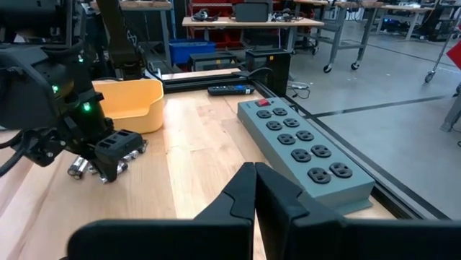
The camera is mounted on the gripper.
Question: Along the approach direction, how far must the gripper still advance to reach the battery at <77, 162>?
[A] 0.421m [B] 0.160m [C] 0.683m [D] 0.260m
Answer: D

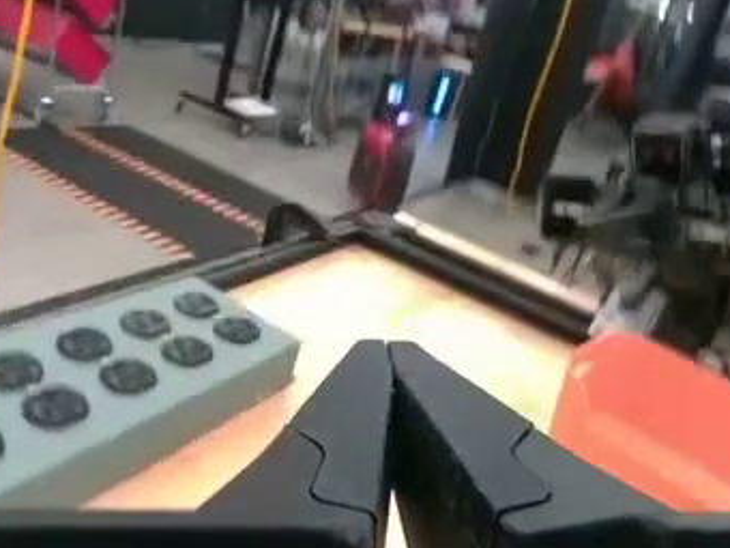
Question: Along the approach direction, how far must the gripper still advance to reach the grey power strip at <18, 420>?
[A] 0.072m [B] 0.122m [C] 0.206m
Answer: C

